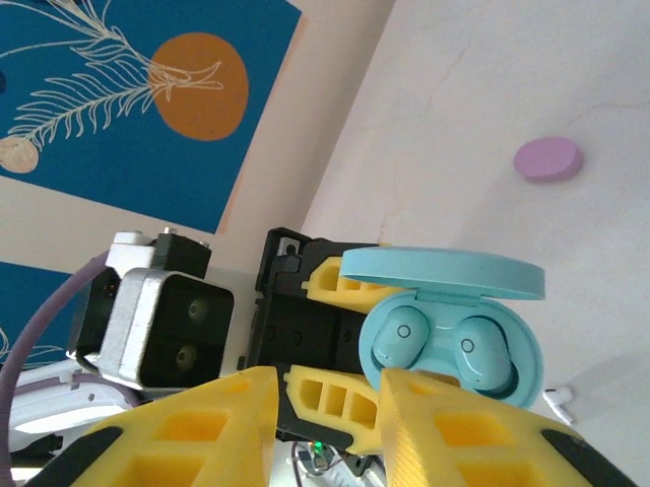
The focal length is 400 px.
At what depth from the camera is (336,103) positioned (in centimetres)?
75.7

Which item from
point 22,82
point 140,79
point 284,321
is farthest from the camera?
point 140,79

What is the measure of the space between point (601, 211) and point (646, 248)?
0.048 metres

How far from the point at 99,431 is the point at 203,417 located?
1.6cm

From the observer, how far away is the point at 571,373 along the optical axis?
350mm

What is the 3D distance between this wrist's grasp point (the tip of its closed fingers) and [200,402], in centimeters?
3.3

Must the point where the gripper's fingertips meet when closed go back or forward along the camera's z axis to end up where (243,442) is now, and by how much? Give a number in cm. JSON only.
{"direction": "back", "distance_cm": 3.3}

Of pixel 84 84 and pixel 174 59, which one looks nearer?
pixel 84 84

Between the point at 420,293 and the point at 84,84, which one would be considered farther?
the point at 84,84

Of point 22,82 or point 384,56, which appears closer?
point 22,82

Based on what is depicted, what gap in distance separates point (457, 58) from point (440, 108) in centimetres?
7.2

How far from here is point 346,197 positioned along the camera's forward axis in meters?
0.658

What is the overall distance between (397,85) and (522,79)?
0.695ft

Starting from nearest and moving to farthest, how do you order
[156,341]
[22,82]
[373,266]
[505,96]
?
[373,266] < [156,341] < [505,96] < [22,82]

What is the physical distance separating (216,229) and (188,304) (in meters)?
0.592

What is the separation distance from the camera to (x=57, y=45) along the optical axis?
52.0 centimetres

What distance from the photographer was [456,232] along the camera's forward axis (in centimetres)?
47.9

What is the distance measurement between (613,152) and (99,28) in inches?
24.93

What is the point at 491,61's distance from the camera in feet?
1.646

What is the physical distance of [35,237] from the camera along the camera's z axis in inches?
22.81

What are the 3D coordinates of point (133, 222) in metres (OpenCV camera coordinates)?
(-0.306, -0.034, 0.642)

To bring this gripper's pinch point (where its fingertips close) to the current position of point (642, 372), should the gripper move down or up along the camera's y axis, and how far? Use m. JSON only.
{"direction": "down", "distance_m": 0.069}

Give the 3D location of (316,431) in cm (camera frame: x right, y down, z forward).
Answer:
(-0.3, 7.2, 15.1)

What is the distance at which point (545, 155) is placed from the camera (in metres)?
0.392

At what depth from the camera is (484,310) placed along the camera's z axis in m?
0.122

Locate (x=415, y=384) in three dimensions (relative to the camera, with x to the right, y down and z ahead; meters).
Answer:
(0.019, 0.029, 0.081)

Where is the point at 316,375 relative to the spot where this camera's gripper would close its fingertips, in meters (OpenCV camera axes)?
(-0.004, 0.018, 0.062)
